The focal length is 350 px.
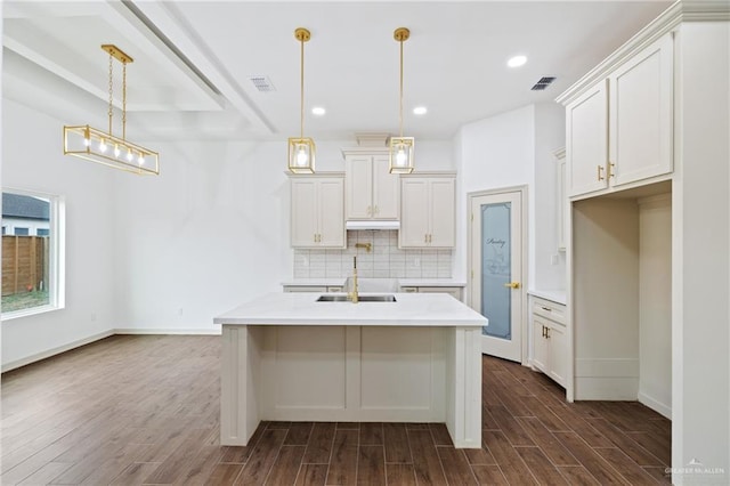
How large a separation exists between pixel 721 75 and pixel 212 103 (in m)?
4.51

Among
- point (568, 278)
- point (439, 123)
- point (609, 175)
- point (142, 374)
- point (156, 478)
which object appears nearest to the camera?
point (156, 478)

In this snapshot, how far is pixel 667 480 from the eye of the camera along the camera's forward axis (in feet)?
7.08

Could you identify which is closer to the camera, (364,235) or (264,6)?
(264,6)

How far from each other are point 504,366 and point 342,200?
301 centimetres

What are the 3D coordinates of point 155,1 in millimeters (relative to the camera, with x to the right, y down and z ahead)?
(-1438, -1658, 2385)

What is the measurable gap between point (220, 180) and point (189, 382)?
310 centimetres

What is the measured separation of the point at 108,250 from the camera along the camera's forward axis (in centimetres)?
535

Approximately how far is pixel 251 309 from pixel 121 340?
3733mm

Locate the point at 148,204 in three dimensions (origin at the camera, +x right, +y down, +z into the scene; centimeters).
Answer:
(-342, -60, 548)

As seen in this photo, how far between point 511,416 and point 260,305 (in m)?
2.30

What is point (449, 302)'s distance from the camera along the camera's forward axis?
3010mm

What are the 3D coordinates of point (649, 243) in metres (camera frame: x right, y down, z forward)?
(2.50, 0.01, 3.05)

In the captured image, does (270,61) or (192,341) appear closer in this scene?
(270,61)

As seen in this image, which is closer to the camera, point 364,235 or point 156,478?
point 156,478

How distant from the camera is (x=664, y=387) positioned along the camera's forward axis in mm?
2930

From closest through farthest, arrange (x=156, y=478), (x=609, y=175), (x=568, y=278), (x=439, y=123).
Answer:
1. (x=156, y=478)
2. (x=609, y=175)
3. (x=568, y=278)
4. (x=439, y=123)

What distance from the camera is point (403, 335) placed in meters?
2.79

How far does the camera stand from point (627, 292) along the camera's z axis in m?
3.17

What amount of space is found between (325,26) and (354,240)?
3092 millimetres

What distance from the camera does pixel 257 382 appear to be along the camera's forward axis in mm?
2715

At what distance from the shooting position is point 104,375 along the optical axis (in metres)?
3.79

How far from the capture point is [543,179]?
159 inches
